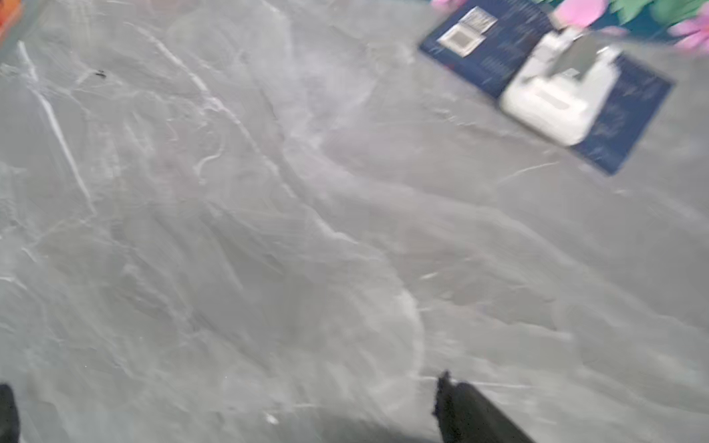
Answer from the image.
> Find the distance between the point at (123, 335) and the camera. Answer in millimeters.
269 mm
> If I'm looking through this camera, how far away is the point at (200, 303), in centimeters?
29.1 cm
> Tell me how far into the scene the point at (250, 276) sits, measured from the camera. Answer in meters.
0.308 m
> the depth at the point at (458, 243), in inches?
14.2 in
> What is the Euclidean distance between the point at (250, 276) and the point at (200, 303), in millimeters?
38 mm
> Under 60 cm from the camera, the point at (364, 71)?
yep
